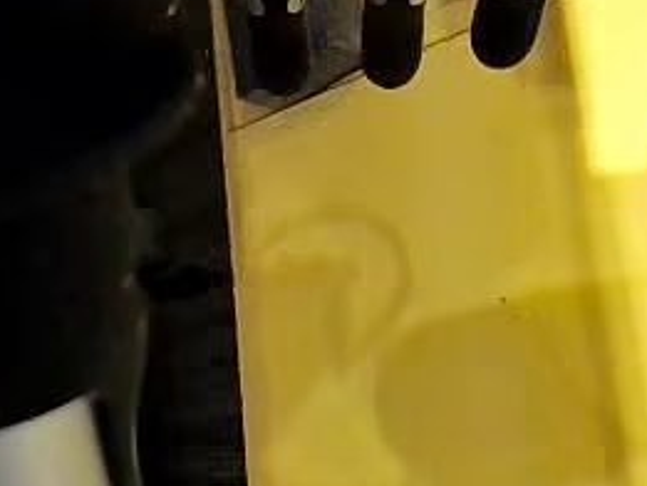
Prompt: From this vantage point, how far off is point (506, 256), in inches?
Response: approx. 15.8 inches

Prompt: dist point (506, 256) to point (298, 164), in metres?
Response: approx. 0.152 metres

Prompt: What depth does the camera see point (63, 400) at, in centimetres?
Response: approx. 6.2 centimetres

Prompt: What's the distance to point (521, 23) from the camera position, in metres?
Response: approx. 0.149 metres

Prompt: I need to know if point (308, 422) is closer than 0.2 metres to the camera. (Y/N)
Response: N

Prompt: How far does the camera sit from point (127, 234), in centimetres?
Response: approx. 6.4 centimetres

